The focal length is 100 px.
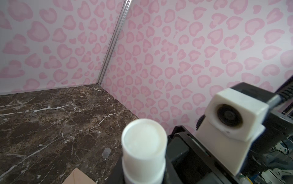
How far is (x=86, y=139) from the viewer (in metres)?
0.41

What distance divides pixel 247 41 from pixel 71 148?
89.5 centimetres

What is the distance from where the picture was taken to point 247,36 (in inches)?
20.11

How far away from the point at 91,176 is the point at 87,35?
0.63 m

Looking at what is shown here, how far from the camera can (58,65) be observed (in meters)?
0.54

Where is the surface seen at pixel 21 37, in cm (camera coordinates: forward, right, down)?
(38.5, -45.5, -19.2)

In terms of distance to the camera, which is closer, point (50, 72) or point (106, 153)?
point (106, 153)

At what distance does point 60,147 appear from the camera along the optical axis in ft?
1.13

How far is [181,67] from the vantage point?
63.9 centimetres

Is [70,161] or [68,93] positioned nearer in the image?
[70,161]

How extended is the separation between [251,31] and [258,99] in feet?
2.20

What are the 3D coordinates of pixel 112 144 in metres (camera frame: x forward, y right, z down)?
(0.452, -0.132, 0.219)

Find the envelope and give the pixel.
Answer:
(76, 176)

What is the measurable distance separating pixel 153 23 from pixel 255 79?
634 millimetres

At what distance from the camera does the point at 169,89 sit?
68.3 centimetres

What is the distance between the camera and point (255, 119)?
0.252 ft

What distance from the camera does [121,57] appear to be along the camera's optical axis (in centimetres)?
77.7

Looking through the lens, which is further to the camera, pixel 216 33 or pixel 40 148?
pixel 216 33
